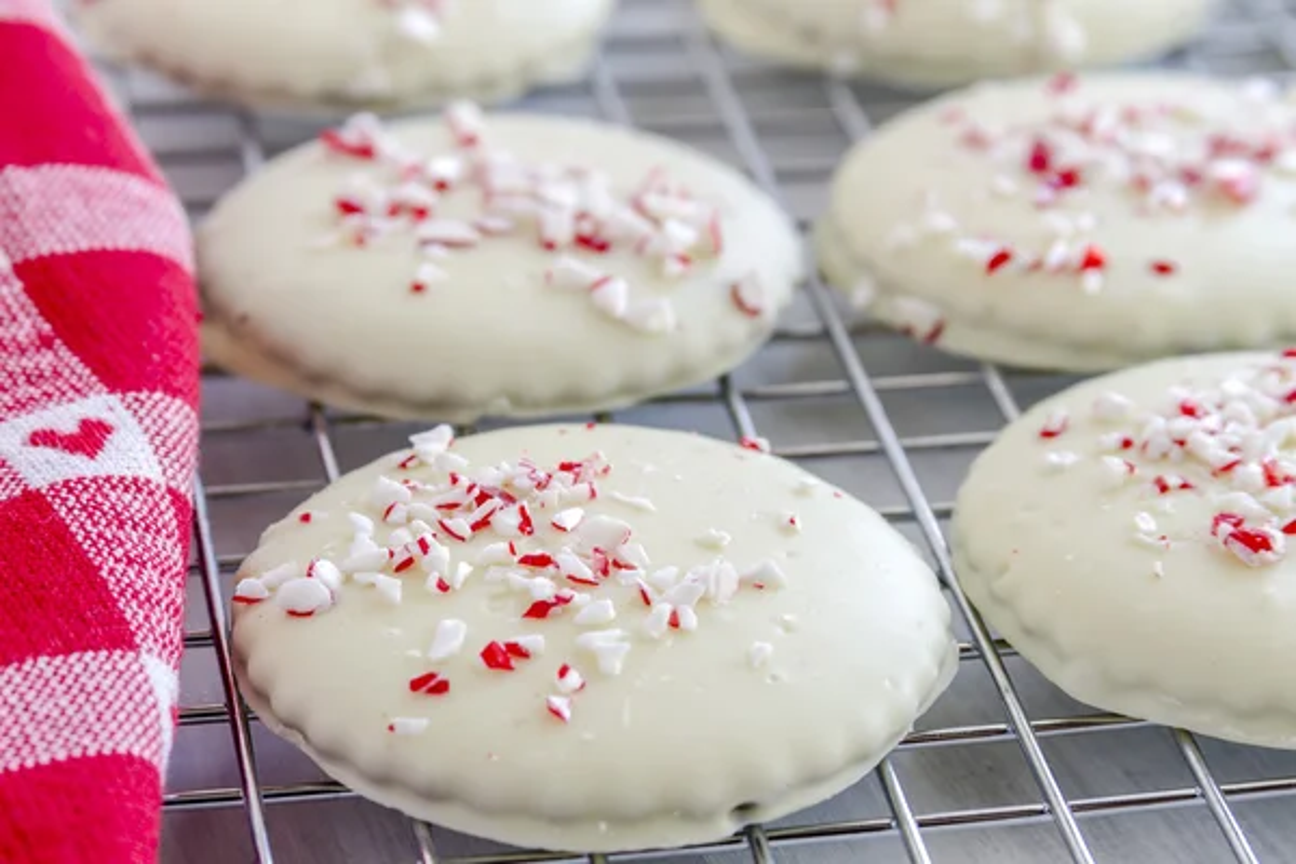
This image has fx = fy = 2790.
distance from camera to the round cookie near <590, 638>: 8 in
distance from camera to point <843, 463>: 10 in
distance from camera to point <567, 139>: 11 in
